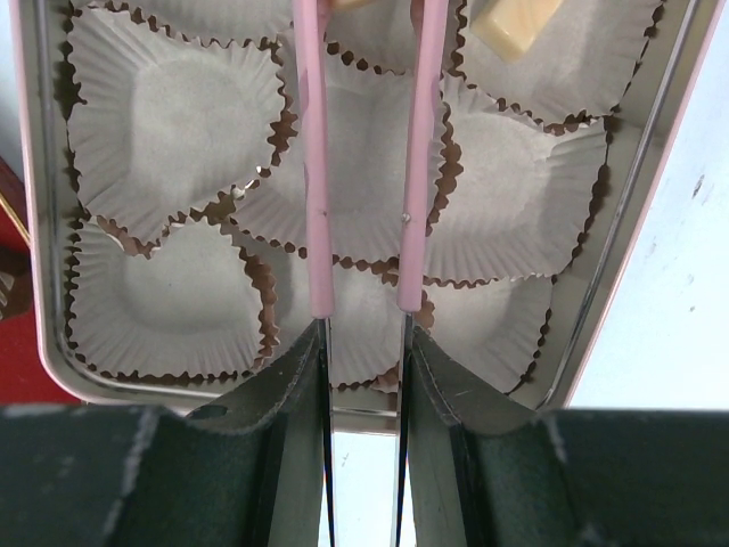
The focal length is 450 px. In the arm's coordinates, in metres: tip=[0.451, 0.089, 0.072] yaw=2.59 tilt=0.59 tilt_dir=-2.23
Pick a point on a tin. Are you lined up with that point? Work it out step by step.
Tin: at (37, 205)
Going straight down, the gripper lands at: (360, 285)
Offset right in the image ≈ -0.094 m
Offset up in the image ≈ 0.043 m
Image right, in the arm's axes = (cos(yaw), sin(yaw)) = (cos(2.59), sin(2.59)) = (-0.852, 0.524)
Image up, in the arm's axes = (-sin(yaw), cos(yaw)) = (-0.524, -0.852)
Move = offset right × image right + offset up × image up = -0.094 × (-0.852, 0.524) + 0.043 × (-0.524, -0.852) = (0.058, -0.086) m
Target = tip + move = (0.451, 0.089) + (0.058, -0.086) = (0.509, 0.003) m
Length of the move = √(0.058² + (-0.086)²) = 0.104 m
Lined up (within 0.02 m)? 0.104 ≥ 0.02, so no
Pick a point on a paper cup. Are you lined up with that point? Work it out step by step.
Paper cup: at (171, 114)
Going straight down, the gripper lands at: (360, 285)
Offset right in the image ≈ -0.069 m
Offset up in the image ≈ 0.070 m
Image right, in the arm's axes = (cos(yaw), sin(yaw)) = (cos(2.59), sin(2.59)) = (-0.852, 0.524)
Image up, in the arm's axes = (-sin(yaw), cos(yaw)) = (-0.524, -0.852)
Move = offset right × image right + offset up × image up = -0.069 × (-0.852, 0.524) + 0.070 × (-0.524, -0.852) = (0.022, -0.096) m
Target = tip + move = (0.451, 0.089) + (0.022, -0.096) = (0.473, -0.007) m
Length of the move = √(0.022² + (-0.096)²) = 0.098 m
Lined up (within 0.02 m)? 0.098 ≥ 0.02, so no
